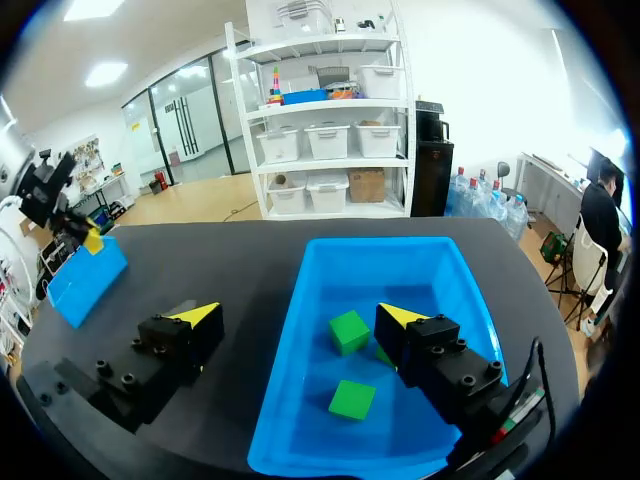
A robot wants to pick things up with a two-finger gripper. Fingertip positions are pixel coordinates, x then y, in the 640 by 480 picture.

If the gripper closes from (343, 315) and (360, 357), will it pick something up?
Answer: Yes

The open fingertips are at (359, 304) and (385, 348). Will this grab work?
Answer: No

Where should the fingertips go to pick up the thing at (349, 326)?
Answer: [[340, 369], [357, 309]]

